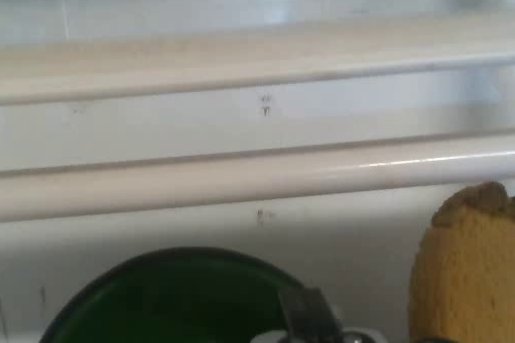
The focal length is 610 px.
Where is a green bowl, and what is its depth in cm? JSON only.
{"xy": [142, 333], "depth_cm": 32.1}
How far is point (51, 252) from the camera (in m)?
0.346
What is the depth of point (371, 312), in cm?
33.7
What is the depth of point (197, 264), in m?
0.310
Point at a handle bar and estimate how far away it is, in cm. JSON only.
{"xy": [171, 181], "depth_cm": 22.6}
